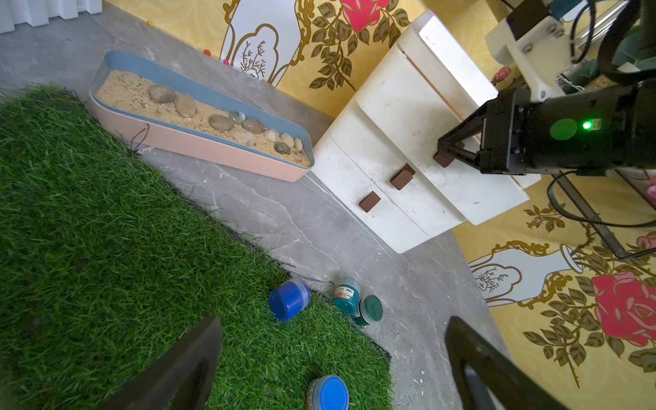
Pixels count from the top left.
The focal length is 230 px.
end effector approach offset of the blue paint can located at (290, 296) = 10.9 centimetres
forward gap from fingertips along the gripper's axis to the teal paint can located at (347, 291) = 15.6 centimetres
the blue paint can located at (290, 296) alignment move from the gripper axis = left by 4.1 centimetres; down by 10.7 centimetres
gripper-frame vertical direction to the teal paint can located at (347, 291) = down
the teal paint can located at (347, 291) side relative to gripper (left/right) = right
